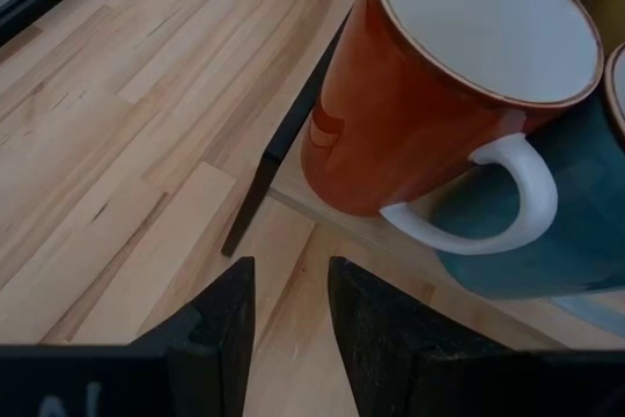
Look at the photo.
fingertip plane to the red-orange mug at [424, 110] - 4 cm.
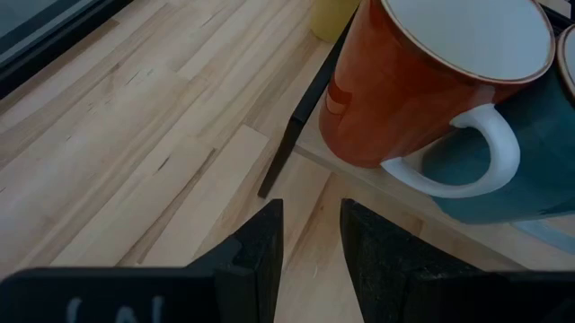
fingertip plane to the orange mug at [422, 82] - 3 cm.
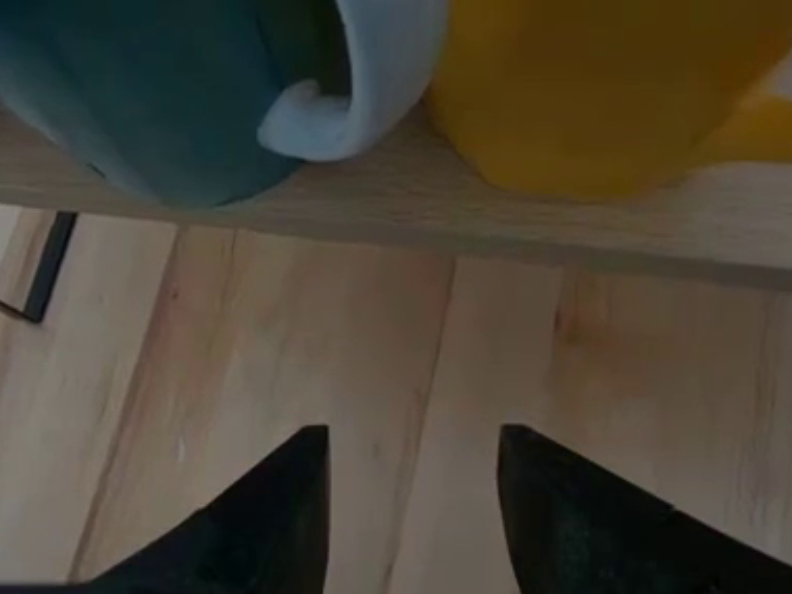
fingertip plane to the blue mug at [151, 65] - 2 cm.
